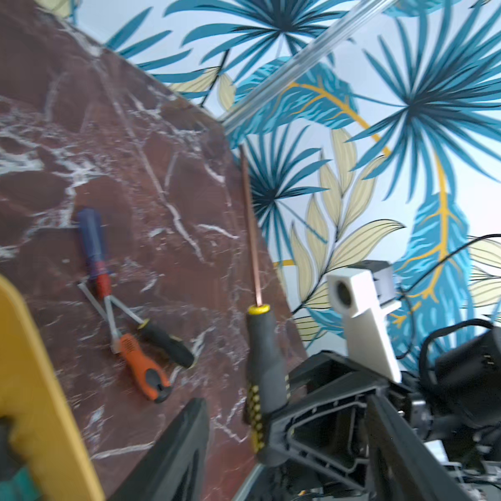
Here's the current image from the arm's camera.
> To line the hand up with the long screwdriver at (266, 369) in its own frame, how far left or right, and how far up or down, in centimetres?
left: 1.2 cm / down: 5.0 cm
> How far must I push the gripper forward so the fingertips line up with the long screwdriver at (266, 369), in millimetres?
59 mm
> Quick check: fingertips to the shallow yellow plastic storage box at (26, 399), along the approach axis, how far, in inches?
2.9 in
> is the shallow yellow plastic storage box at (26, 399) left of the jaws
yes
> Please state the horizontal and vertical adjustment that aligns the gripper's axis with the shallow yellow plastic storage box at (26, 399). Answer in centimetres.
left: 19.0 cm / down: 9.6 cm
